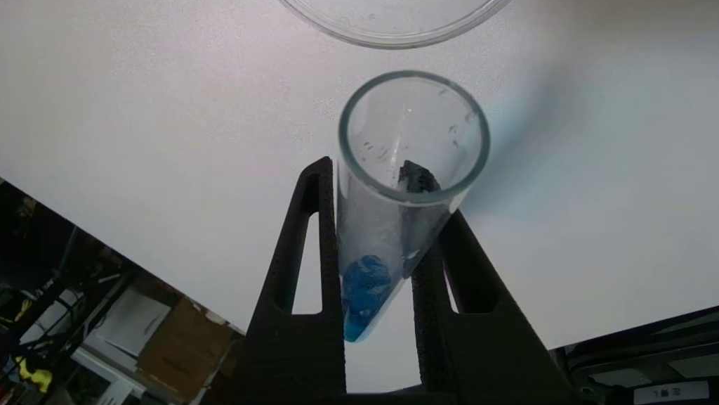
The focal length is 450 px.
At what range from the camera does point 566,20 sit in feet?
0.489

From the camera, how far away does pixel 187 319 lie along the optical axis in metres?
2.384

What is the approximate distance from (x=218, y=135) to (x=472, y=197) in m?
0.144

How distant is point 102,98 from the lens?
0.270 metres

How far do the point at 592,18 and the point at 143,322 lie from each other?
2809 mm

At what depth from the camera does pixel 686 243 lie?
0.193m

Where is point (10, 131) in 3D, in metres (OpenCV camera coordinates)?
(-0.281, -0.057, 0.342)

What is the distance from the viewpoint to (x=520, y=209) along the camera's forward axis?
0.212m

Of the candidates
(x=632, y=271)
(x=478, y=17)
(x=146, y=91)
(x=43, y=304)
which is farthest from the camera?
(x=43, y=304)

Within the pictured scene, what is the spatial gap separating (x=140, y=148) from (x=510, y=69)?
0.238 meters

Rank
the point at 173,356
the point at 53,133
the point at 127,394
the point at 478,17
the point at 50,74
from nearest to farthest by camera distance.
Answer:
1. the point at 478,17
2. the point at 50,74
3. the point at 53,133
4. the point at 173,356
5. the point at 127,394

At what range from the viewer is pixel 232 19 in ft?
0.639

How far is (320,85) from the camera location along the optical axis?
0.203m

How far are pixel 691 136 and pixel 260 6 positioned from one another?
16.8cm

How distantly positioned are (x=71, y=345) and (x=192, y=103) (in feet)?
7.152

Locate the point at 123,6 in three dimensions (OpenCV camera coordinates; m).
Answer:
(-0.116, -0.096, 0.212)

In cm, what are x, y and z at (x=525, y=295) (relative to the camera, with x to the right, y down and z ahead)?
(9.0, 5.0, 25.4)

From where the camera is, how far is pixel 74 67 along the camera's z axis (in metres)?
0.258

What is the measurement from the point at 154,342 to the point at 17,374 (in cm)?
68.2

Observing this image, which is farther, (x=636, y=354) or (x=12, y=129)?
(x=12, y=129)

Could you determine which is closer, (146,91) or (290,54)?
(290,54)

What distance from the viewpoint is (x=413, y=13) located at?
0.446 feet

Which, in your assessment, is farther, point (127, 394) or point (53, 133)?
point (127, 394)
